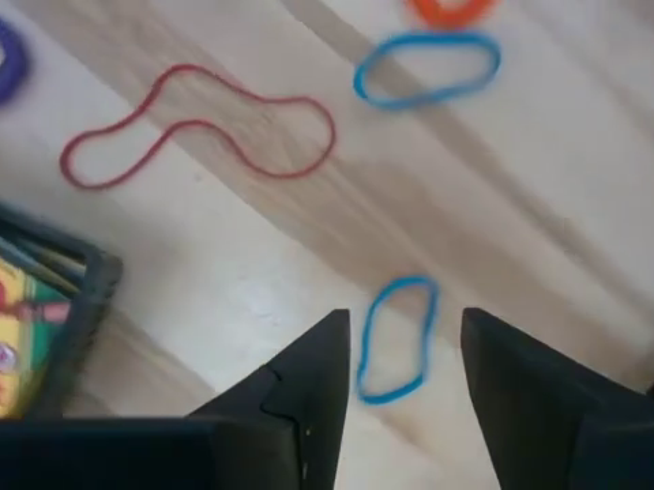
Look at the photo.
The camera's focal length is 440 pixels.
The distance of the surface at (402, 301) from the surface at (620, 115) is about sixteen centimetres.
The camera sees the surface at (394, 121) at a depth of twenty-three centimetres.
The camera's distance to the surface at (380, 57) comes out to twenty-three centimetres.
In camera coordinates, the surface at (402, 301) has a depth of twenty-three centimetres.
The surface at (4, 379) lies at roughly twenty-one centimetres from the camera.
